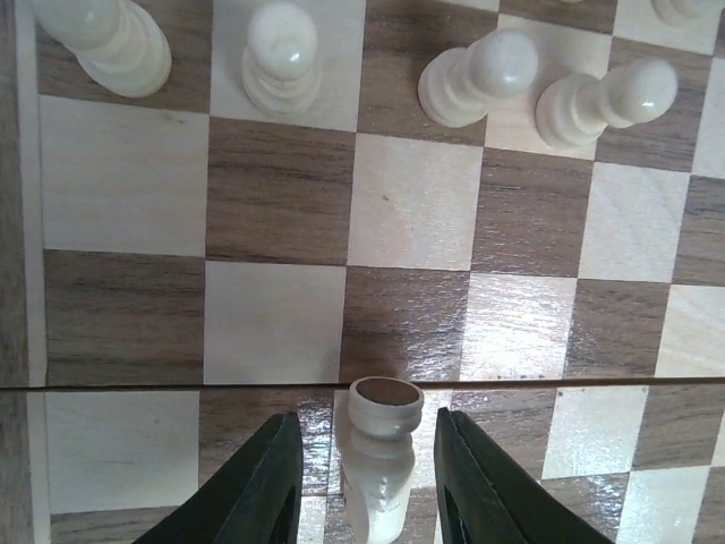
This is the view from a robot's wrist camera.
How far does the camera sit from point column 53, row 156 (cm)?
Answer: 8.5
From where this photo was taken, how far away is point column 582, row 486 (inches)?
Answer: 5.1
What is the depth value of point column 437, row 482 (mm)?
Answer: 100
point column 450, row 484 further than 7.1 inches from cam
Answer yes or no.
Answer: no
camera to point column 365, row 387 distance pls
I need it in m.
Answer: 0.100
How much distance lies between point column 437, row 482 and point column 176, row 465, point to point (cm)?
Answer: 6.0
